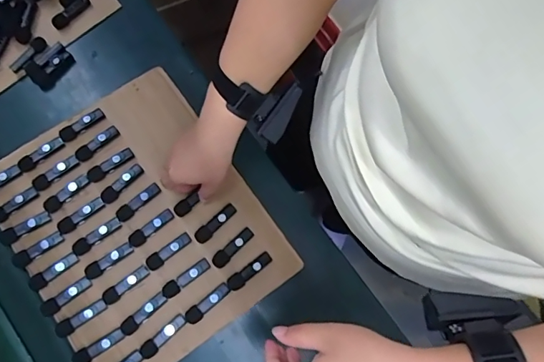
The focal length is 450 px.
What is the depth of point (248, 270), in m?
0.59
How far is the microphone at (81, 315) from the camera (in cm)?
55.9
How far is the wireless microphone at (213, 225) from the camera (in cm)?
60.2
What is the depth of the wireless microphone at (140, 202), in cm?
59.8
